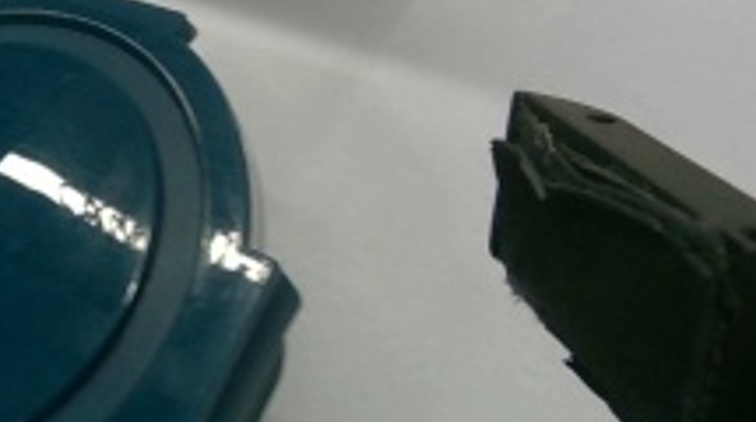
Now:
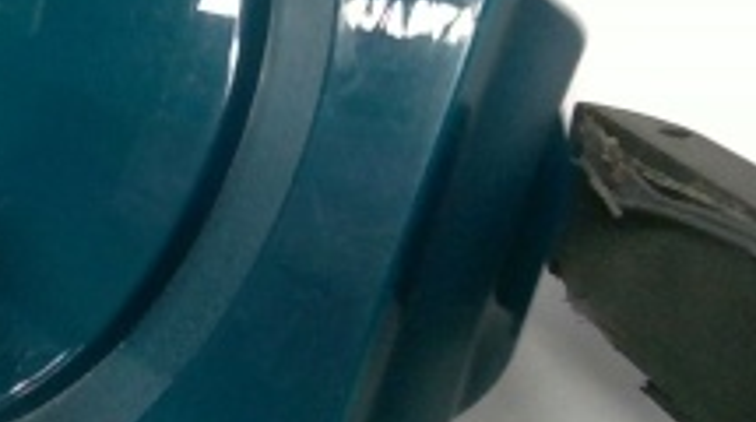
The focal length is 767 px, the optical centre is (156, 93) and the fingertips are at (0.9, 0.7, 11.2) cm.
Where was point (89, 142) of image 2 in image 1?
[30, 303]
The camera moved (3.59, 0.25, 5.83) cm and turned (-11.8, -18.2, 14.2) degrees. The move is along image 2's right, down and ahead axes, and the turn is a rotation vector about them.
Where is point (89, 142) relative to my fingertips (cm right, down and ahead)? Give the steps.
Same point in image 1: (30, 303)
Lens distortion: small
With the camera's turn undone = (30, 303) rotated by (11.8, 18.2, -14.2) degrees = (309, 135)
Parallax in x = 309 - 89 = 220 px
Pixels from centre = 309 - 156 = 153 px
Depth = (focal length * move right - pixels from centre * move ahead) / parallax = (767 * 3.59 - 153 * 5.83) / 220 = (2753.53 - 891.99) / 220 = 1861.54 / 220 = 8.5 cm
Right of the camera = (x - centre x) * depth / focal length = (89 - 156) * 8.5 / 767 = -0.7 cm
Down from the camera = (y - centre y) * depth / focal length = (142 - 93) * 8.5 / 767 = 0.5 cm
From the fingertips = (right, down, depth) - fingertips = (-0.7, 0.5, 8.5) - (0.9, 0.7, 11.2) = (-1.6, -0.2, -2.7) cm
Between the fingers? maybe
